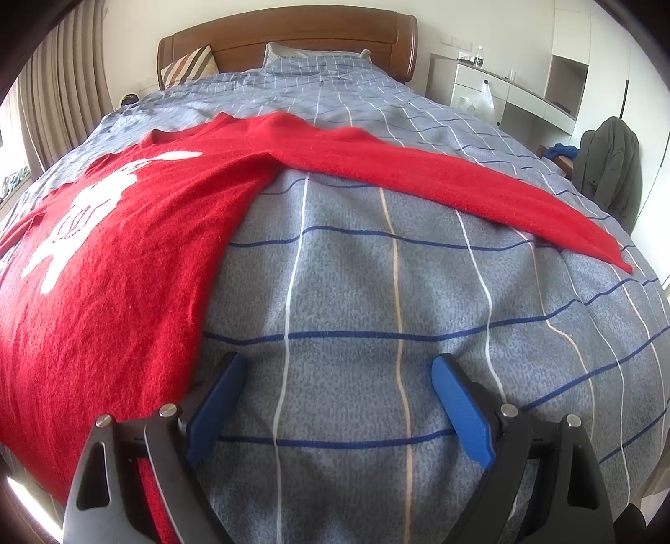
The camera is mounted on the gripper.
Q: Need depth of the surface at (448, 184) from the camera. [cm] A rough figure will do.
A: 16
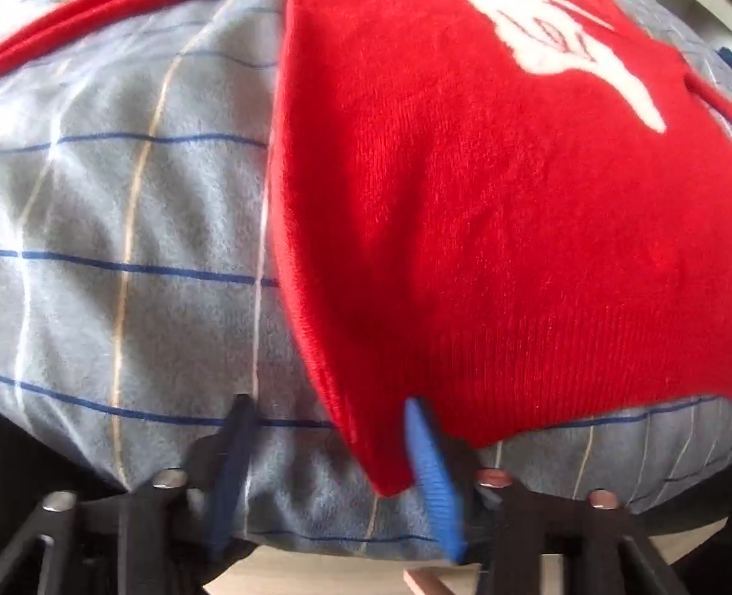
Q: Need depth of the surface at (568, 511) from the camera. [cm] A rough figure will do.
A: 7
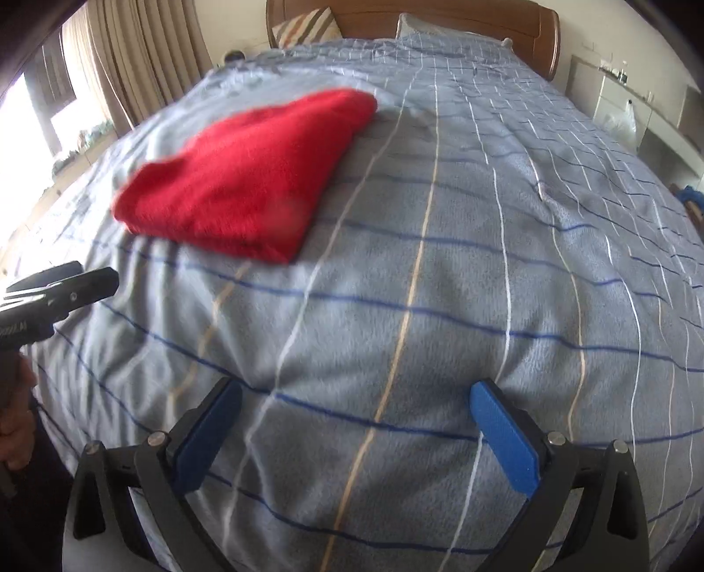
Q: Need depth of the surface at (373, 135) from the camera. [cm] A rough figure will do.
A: 23
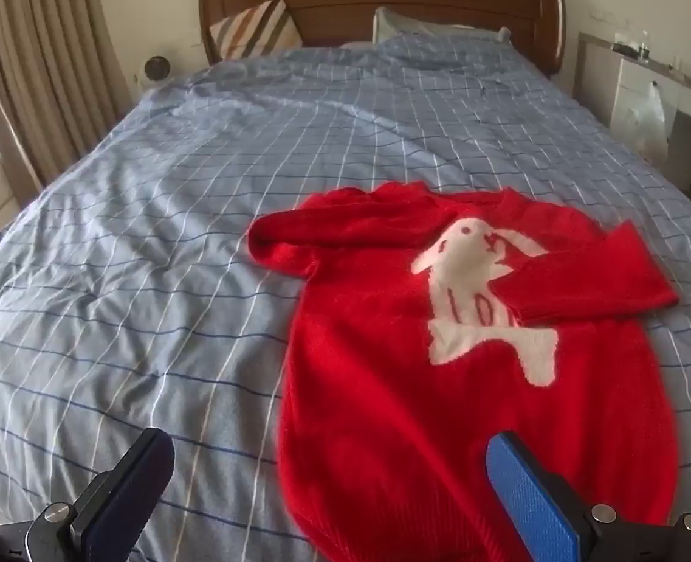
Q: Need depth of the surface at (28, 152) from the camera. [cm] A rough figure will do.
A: 128
